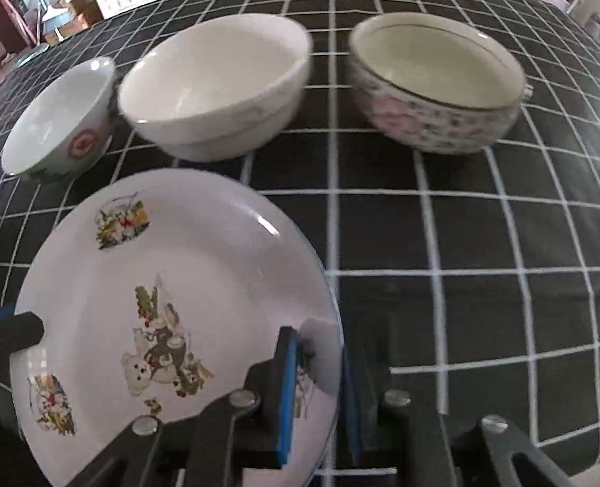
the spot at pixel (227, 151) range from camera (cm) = 16
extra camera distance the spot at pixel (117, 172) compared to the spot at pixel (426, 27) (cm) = 4
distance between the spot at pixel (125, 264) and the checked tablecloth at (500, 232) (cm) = 21
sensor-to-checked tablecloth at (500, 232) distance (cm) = 15
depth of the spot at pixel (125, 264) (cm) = 16
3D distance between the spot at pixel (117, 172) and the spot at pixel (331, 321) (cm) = 19
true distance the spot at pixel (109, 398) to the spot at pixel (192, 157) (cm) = 13
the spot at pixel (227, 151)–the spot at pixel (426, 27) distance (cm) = 15
